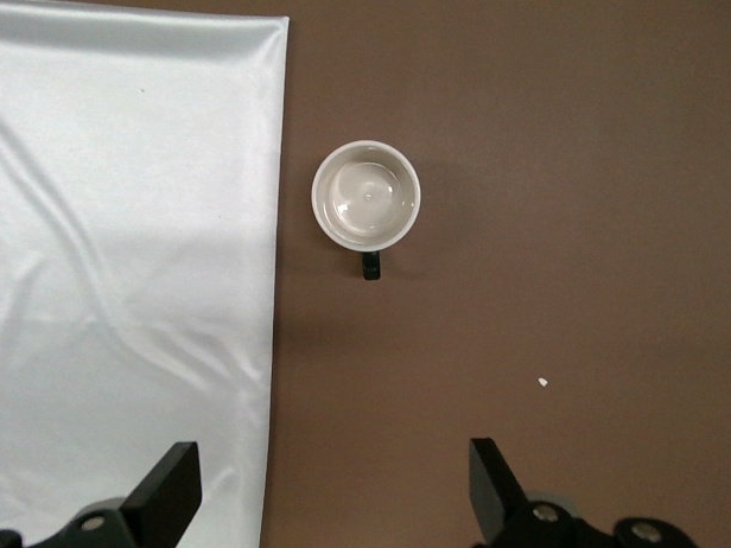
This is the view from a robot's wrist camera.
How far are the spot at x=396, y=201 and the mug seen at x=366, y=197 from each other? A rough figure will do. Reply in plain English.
In the real scene, the spot at x=396, y=201 and the mug seen at x=366, y=197 are separated by 3 centimetres, point to point.
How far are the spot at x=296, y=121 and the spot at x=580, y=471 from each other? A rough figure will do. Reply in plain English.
In the real scene, the spot at x=296, y=121 and the spot at x=580, y=471 are separated by 51 centimetres, point to point.
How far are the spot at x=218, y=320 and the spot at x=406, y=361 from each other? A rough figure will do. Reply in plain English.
In the real scene, the spot at x=218, y=320 and the spot at x=406, y=361 are separated by 21 centimetres, point to point.
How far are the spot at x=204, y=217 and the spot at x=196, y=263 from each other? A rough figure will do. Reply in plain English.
In the real scene, the spot at x=204, y=217 and the spot at x=196, y=263 are separated by 5 centimetres, point to point.
